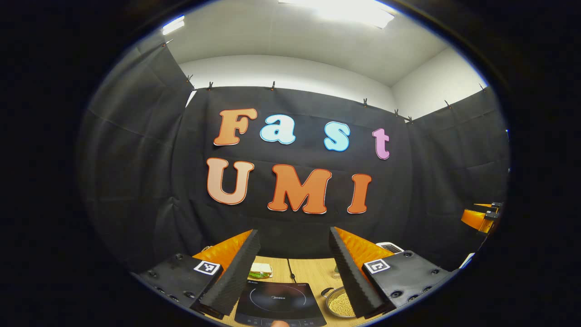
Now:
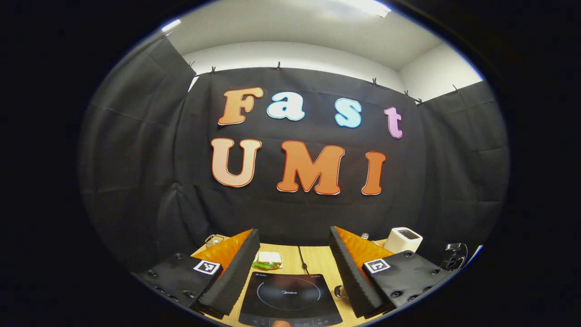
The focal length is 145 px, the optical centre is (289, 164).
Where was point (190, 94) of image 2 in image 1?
[188, 110]
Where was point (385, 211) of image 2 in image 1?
[370, 228]
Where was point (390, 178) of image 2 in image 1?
[375, 198]
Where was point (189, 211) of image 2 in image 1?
[185, 224]
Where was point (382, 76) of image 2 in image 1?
[374, 93]
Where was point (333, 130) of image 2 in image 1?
[321, 153]
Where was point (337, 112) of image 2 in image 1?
[326, 136]
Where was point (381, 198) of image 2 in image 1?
[365, 216]
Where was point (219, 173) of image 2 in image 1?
[214, 191]
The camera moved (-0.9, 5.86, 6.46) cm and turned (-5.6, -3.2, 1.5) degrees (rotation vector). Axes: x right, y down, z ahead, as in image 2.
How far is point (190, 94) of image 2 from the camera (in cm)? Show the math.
Same point in image 1: (188, 110)
Lens distortion: too large to triangulate
Depth ≈ 77.8 cm
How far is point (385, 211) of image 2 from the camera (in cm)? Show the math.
Same point in image 1: (370, 228)
Lens distortion: too large to triangulate
Depth ≈ 76.7 cm
